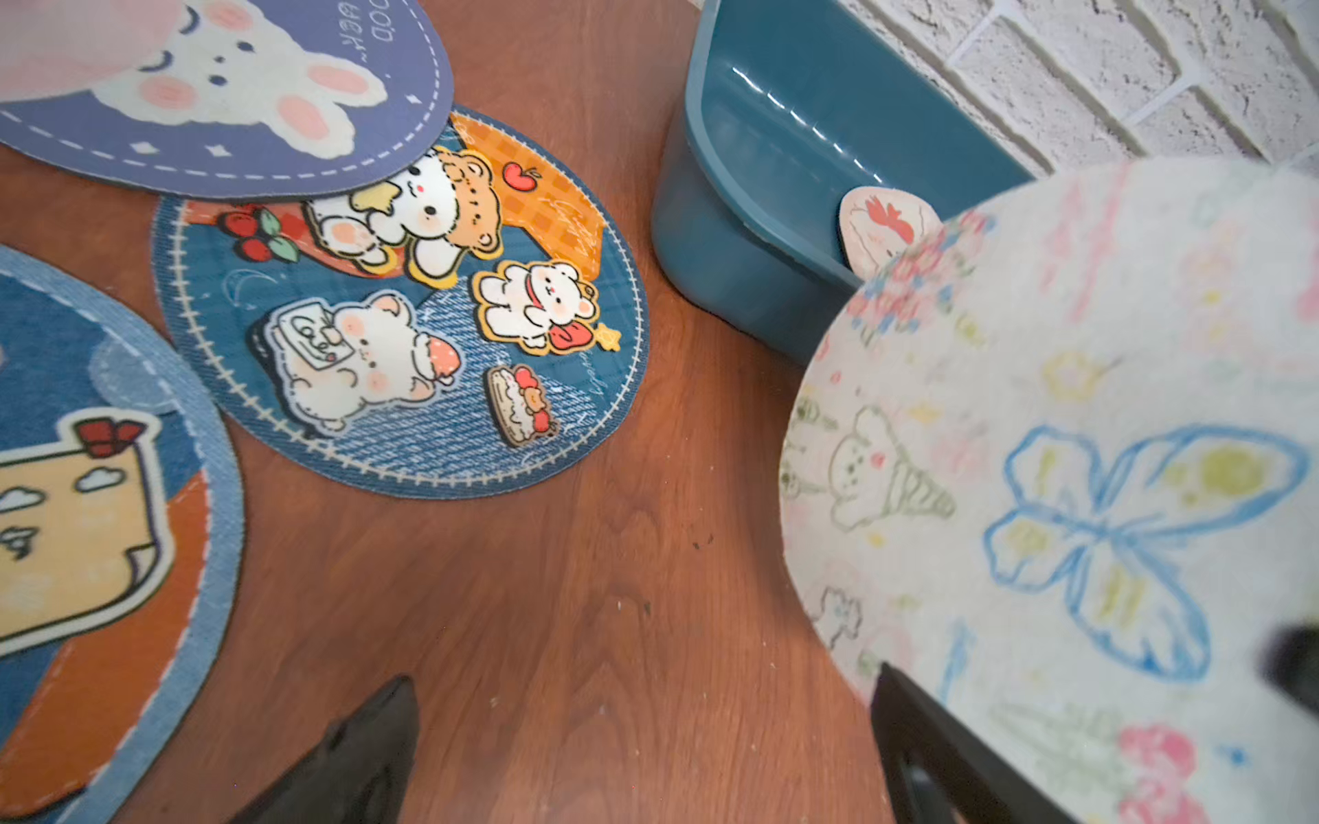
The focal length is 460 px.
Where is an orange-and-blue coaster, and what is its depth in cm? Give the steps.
Location: (409, 324)
Edge pixels: (207, 384), (631, 256)
Apparent span = √((631 − 207)² + (384 − 256)²) = 443 px
Actual span ≈ 17.0 cm
Distance from the camera = focal length × actual span / apparent span = 460 × 17.0 / 443 = 17.7 cm
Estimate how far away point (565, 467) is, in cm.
18.1
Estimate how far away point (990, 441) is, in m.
0.130
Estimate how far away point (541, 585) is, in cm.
16.5
